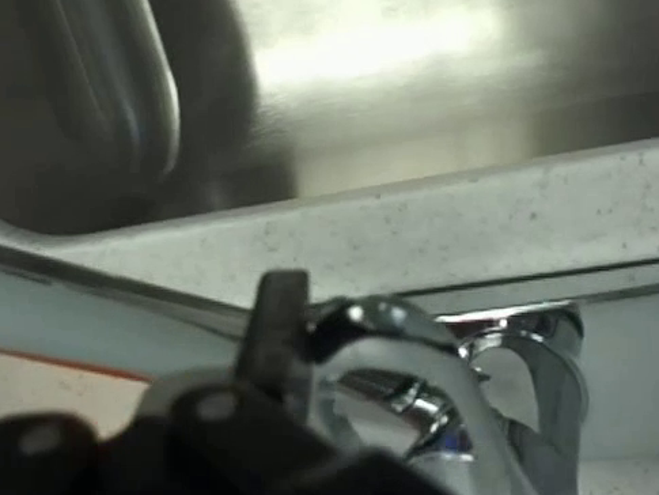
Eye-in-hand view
Of the surface at (613, 136) and the surface at (306, 72), is the latter farther from the camera?
[A] Yes [B] No
=> [A] Yes
What's the depth to the surface at (579, 208)?
[A] 20 centimetres [B] 29 centimetres [C] 42 centimetres
=> [B] 29 centimetres
From the camera's point of view, how much farther is the surface at (656, 90) than the surface at (633, 483)?
[A] 7 centimetres [B] 14 centimetres
=> [A] 7 centimetres
What is the distance between the camera and the surface at (174, 439)?
[A] 1 centimetre [B] 11 centimetres [C] 2 centimetres [D] 5 centimetres
=> [B] 11 centimetres
the depth at the surface at (508, 50)?
[A] 42 centimetres [B] 25 centimetres
=> [A] 42 centimetres
Distance between the surface at (174, 439) and the surface at (306, 72) please
[A] 9 centimetres [B] 23 centimetres [C] 14 centimetres [D] 35 centimetres
=> [D] 35 centimetres
